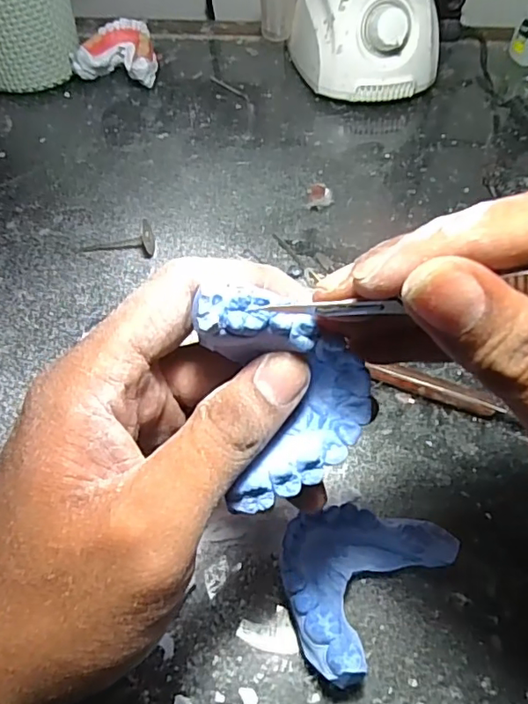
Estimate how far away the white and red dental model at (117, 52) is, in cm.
44.8
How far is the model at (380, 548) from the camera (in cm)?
21.6
